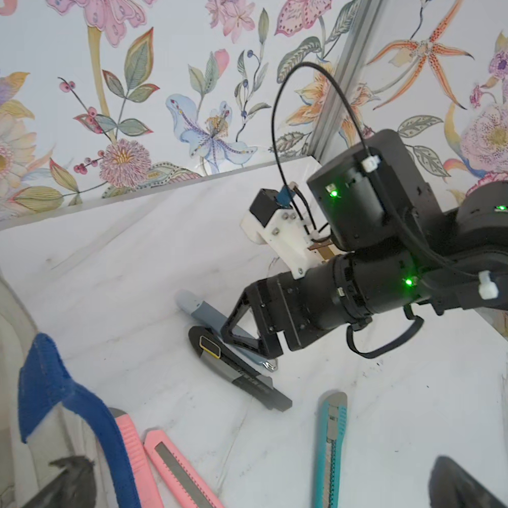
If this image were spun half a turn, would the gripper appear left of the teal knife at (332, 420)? No
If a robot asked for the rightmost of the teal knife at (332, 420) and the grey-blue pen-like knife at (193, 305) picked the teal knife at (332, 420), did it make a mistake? No
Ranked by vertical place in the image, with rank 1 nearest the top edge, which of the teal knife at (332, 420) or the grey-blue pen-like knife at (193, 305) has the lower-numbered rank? The grey-blue pen-like knife
